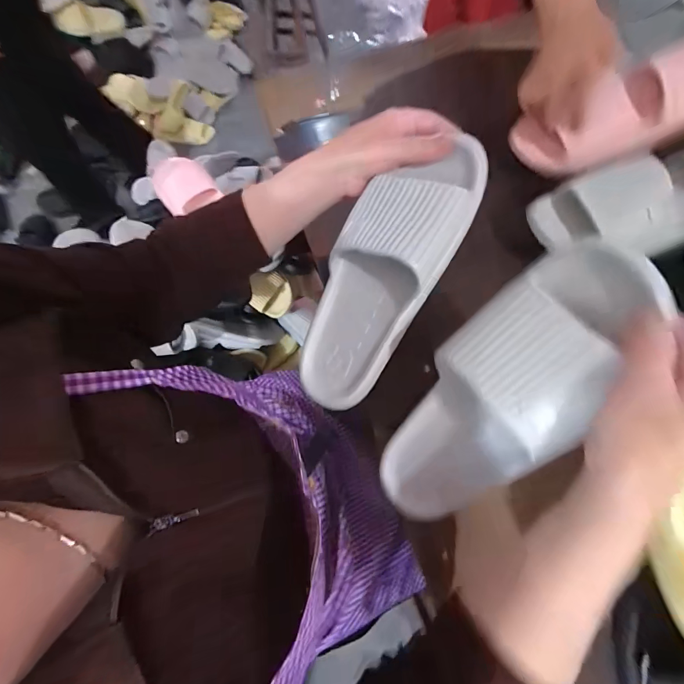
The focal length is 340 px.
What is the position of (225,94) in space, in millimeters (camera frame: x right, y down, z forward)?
(-545, -1158, 1605)

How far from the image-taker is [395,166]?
33.9 cm

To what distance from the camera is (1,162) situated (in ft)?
4.82

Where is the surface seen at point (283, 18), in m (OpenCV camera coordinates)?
(-0.276, -1.531, 1.623)

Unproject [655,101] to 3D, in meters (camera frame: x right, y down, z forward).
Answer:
(0.415, -0.318, 0.453)

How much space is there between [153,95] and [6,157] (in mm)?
673

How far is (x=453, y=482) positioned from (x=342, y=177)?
12.27 inches

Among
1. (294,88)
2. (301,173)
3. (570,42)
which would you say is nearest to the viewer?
(301,173)

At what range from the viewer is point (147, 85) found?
1518mm

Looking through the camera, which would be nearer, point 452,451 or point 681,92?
point 452,451

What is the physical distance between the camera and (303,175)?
34.9 cm

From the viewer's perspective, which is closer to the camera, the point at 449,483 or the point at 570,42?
the point at 449,483

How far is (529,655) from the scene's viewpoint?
0.694ft

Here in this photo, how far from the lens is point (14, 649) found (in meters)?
0.12

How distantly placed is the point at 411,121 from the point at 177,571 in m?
0.39

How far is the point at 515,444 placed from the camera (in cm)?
27.8

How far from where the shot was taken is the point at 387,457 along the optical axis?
34.6 cm

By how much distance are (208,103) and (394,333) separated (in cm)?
179.4

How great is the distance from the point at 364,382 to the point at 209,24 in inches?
91.46

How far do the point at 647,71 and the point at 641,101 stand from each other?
34 mm

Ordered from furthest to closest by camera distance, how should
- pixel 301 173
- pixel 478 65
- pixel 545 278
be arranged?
pixel 478 65 > pixel 301 173 > pixel 545 278

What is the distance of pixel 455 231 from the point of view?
31.9 centimetres

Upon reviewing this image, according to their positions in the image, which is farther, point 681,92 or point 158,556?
point 681,92
